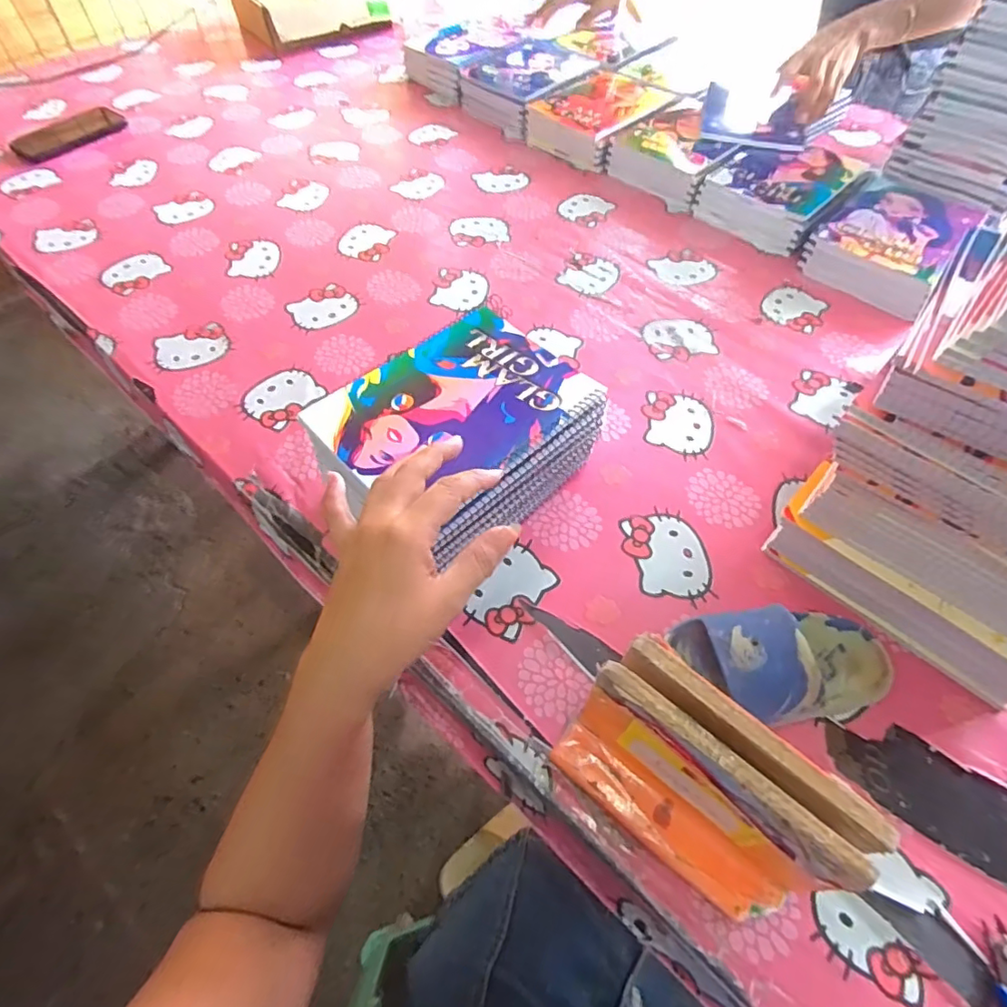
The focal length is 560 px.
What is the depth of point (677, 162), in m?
0.82
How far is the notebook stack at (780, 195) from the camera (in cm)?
78.5
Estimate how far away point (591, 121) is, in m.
0.88
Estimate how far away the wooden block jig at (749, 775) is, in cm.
33.7
